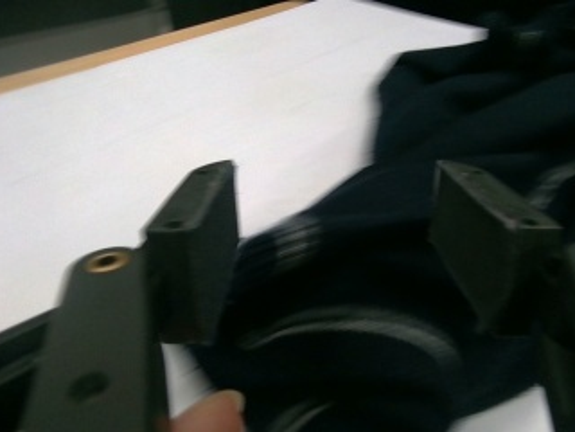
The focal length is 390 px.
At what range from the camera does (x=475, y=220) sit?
0.087 meters

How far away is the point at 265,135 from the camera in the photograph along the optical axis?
1.001 feet

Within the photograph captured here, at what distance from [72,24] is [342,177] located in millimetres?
1710

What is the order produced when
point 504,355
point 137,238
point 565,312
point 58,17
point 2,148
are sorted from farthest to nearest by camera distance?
point 58,17, point 2,148, point 137,238, point 504,355, point 565,312

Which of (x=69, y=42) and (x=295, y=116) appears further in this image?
(x=69, y=42)

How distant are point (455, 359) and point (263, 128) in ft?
0.764

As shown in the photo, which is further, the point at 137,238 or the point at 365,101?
the point at 365,101

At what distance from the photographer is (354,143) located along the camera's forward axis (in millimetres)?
295

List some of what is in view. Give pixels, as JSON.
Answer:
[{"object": "garment", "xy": [509, 108]}]

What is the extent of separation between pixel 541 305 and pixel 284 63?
392 millimetres

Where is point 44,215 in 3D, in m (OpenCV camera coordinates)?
(-0.146, -0.001, 0.244)

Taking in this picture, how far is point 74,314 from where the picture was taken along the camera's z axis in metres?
0.064

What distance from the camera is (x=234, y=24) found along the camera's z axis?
21.60 inches

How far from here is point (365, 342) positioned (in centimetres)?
12.7

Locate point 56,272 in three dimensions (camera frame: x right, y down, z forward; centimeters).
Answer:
(-11.8, 2.9, 20.9)

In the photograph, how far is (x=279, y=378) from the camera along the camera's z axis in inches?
5.08

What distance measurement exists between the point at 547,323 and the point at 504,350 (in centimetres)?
8.0

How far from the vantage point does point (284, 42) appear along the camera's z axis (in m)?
0.469
